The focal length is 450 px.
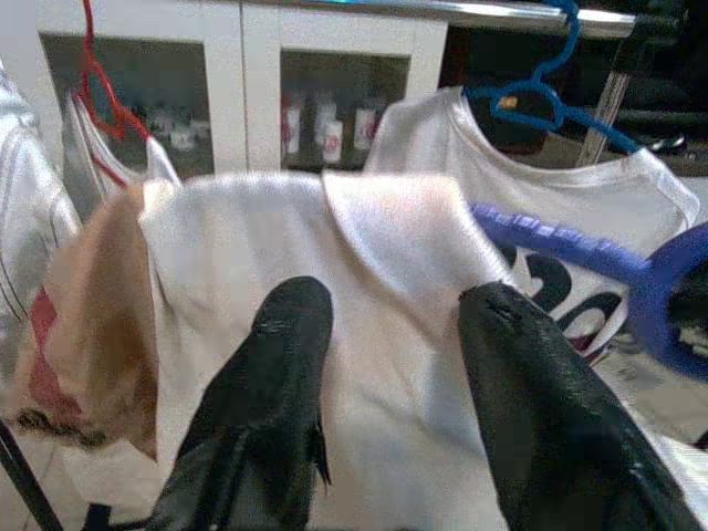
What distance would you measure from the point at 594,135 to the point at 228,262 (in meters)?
0.426

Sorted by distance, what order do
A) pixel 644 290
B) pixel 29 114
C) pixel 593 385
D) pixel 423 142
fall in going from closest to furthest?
pixel 593 385, pixel 644 290, pixel 29 114, pixel 423 142

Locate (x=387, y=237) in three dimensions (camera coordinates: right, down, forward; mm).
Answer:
(7, -7, 108)

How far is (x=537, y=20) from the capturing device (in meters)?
0.387

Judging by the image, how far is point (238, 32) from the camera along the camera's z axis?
28.38 inches

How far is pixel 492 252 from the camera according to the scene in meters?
0.100

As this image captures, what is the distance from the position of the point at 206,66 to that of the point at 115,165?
448mm

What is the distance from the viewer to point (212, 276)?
131 mm

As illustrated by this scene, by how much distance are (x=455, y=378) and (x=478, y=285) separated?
2.6 centimetres

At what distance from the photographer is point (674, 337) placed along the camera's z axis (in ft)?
0.310

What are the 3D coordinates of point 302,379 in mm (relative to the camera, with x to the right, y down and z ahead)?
(-9, 18, 69)

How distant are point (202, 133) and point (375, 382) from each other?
810 mm

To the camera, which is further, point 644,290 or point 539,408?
point 644,290

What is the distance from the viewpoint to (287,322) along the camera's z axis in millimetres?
83

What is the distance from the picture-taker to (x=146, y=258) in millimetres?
141

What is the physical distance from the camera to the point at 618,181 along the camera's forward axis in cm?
40.3

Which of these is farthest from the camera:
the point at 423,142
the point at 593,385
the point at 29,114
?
the point at 423,142

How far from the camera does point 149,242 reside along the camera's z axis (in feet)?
0.439

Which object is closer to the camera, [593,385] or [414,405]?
[593,385]

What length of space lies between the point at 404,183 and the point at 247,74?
756 mm

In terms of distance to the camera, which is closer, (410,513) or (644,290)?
(644,290)

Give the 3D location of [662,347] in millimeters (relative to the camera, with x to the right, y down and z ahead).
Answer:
(65, 18, 95)

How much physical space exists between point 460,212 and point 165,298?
0.095 meters
